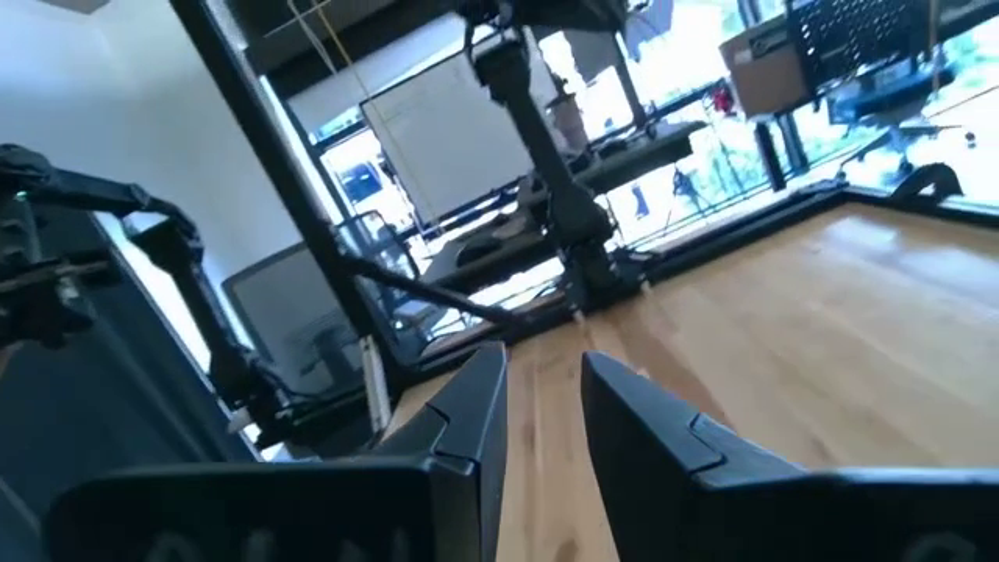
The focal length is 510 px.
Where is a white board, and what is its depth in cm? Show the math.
Location: (445, 131)
Edge pixels: (416, 77), (478, 196)
Size in the image = √((478 − 416)² + (196 − 77)²) = 134 px
Actual size ≈ 87.2 cm
Distance = focal length × actual size ÷ size in the image = 510 × 87.2 ÷ 134 = 331.9 cm
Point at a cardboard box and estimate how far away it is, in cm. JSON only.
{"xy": [757, 52], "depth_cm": 218.3}
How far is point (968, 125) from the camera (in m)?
2.988
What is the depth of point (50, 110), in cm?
244.6
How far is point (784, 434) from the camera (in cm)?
37.5
